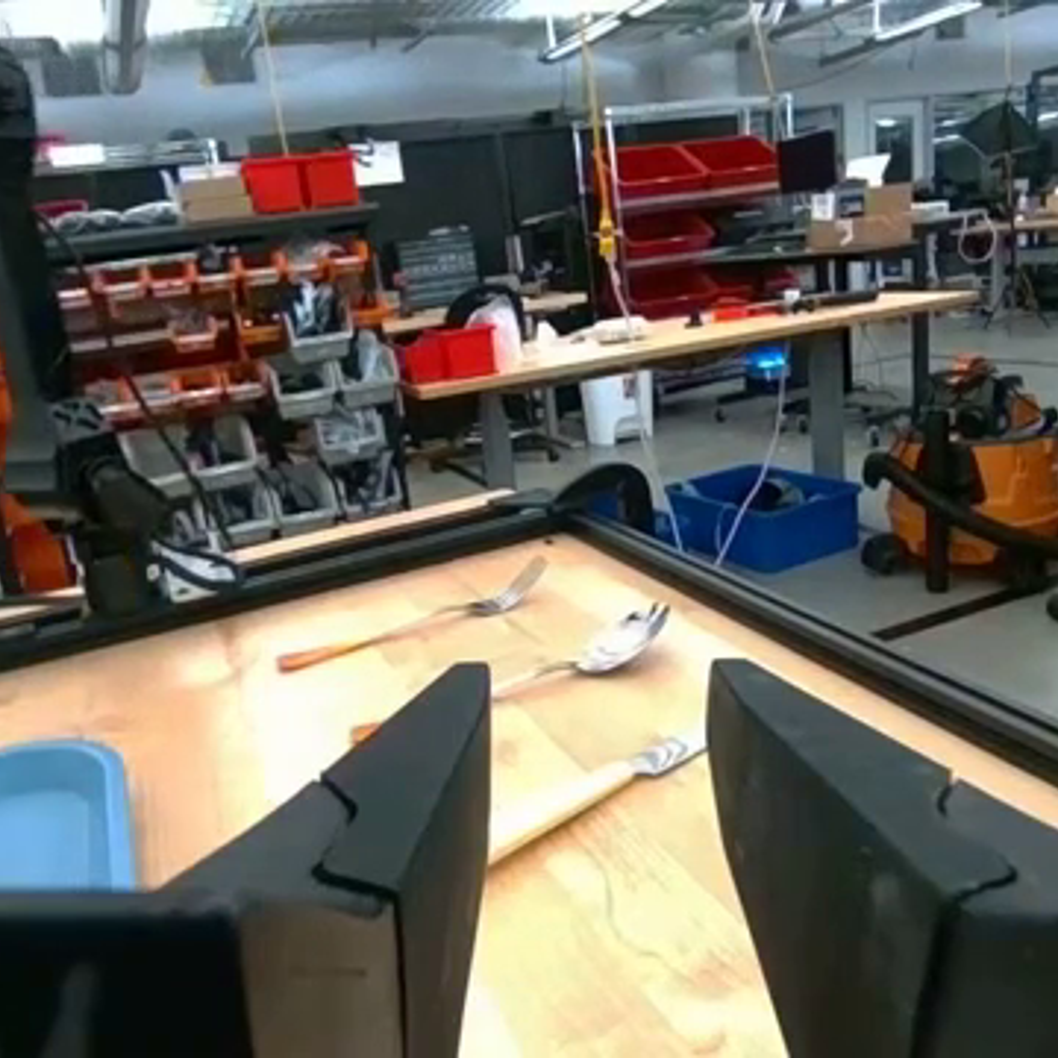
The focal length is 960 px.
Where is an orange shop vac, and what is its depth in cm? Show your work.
Pixel: (980, 459)
Endpoints: (994, 368), (994, 571)
Span in the image = 571 - 368 = 203 px
Physical span ≈ 53.2 cm
Depth = focal length * physical span / span in the image = 960 * 53.2 / 203 = 251.6 cm
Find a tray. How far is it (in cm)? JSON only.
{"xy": [7, 821], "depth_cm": 48.7}
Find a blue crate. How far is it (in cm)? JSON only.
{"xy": [797, 533], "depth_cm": 289.8}
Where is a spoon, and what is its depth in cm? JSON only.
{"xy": [483, 606], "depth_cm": 68.5}
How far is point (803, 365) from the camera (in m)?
3.832
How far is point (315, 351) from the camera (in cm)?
219.7
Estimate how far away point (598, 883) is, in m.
0.385
